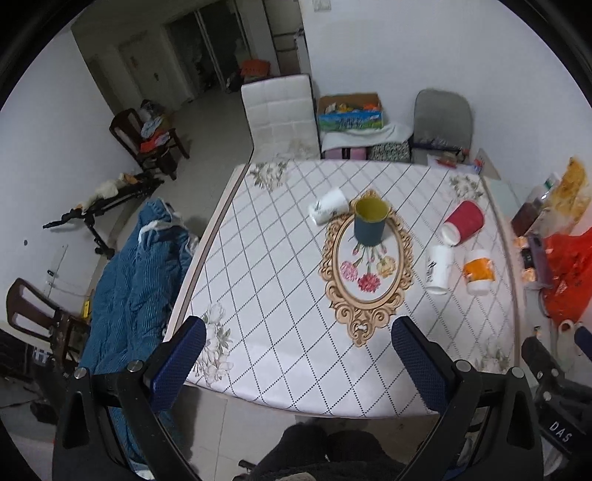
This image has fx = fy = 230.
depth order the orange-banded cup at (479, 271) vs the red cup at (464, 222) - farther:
the red cup
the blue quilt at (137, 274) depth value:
84.5 cm
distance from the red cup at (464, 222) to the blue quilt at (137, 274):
121.7 cm
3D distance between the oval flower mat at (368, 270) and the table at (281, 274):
19.6 cm
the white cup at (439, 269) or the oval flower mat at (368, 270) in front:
the white cup
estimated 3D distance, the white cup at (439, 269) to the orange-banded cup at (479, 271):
10.5 cm
